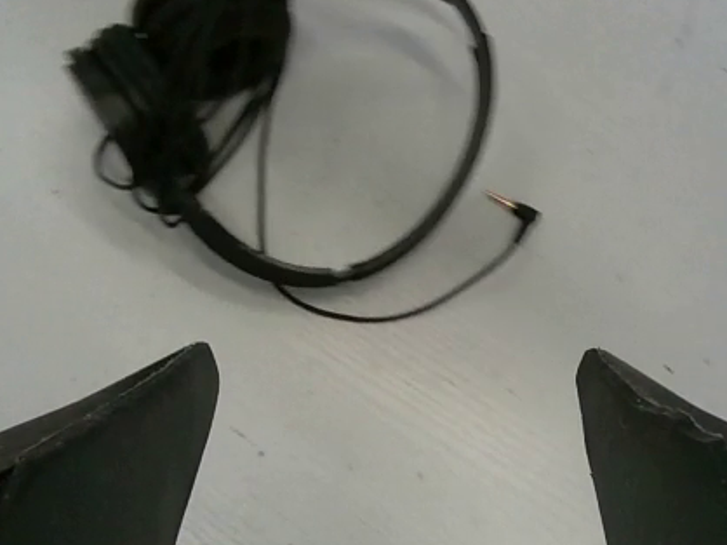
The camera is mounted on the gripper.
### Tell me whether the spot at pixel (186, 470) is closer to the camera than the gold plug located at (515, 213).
Yes

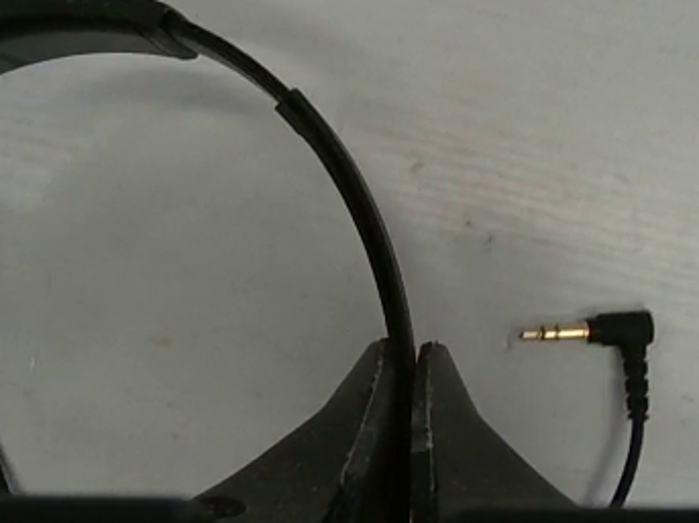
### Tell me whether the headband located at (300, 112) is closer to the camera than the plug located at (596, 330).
Yes

